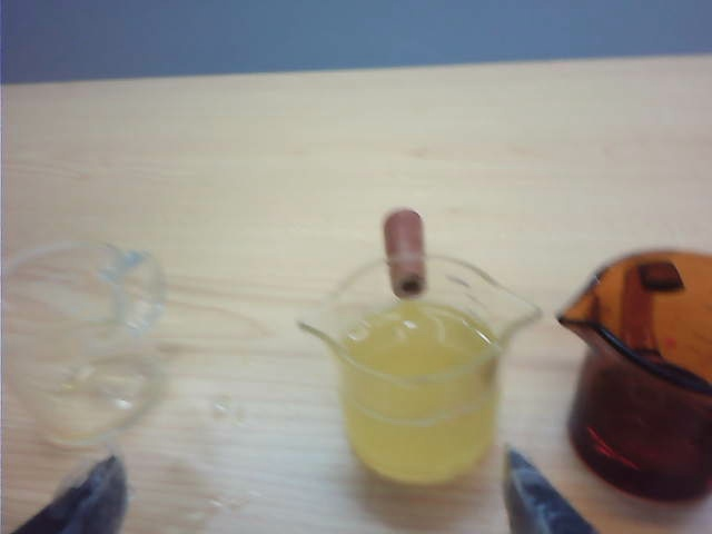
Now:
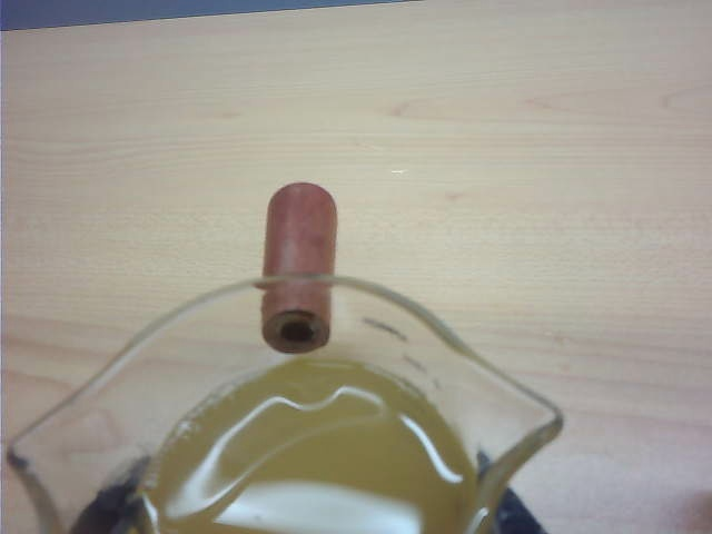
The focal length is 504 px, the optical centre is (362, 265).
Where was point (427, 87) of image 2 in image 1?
[441, 136]
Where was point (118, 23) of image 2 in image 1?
[201, 77]
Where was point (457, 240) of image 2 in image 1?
[456, 237]
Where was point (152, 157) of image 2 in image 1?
[252, 182]
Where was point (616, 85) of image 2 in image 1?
[573, 137]
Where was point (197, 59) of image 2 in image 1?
[270, 110]
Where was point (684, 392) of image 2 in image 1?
hidden
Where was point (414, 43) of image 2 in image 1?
[432, 102]
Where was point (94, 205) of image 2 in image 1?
[220, 213]
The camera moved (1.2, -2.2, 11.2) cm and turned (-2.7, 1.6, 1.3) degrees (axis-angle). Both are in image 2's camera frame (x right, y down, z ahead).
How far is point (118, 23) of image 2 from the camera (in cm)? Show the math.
Same point in image 1: (201, 77)
Lens distortion: small
Without the rotation = (201, 77) rotated by (2.7, -1.6, -1.3) degrees = (177, 51)
Shift in x = 177 − 118 = 59 px
Pixels from centre = 177 − 362 = -185 px
Depth = (focal length × move right − pixels from centre × move ahead) / shift = (504 × 1.2 − (-185) × 11.2) / 59 = (604.8 − (-2072)) / 59 = 2676.8 / 59 = 45.4 cm
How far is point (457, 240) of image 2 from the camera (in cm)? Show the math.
Same point in image 1: (456, 237)
Lens distortion: small
Without the rotation = (456, 237) rotated by (2.7, -1.6, -1.3) degrees = (441, 211)
Shift in y = 211 − 240 = -29 px
Pixels from centre = 211 − 265 = -54 px
Depth = (focal length × move down − pixels from centre × move ahead) / shift = (504 × (-2.2) − (-54) × 11.2) / (-29) = (-1108.8 − (-604.8)) / (-29) = -504 / (-29) = 17.4 cm
